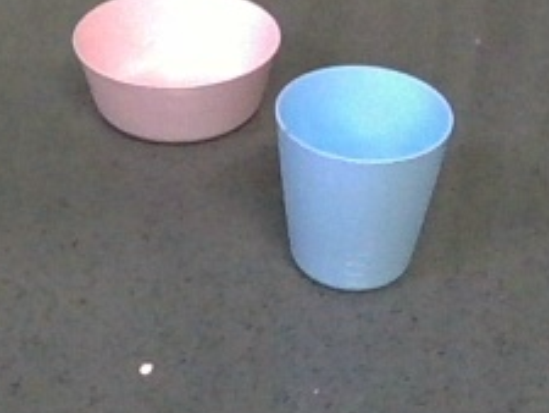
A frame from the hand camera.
How big is the cup at (362,130) along its longest side? Round it.
Roughly 0.10 meters.
Tell me how wide the cup at (362,130) is. Round it.
The cup at (362,130): about 0.07 meters.
How far away does the cup at (362,130) sit from the point where this was shot? Round it.
It's about 0.46 meters away.
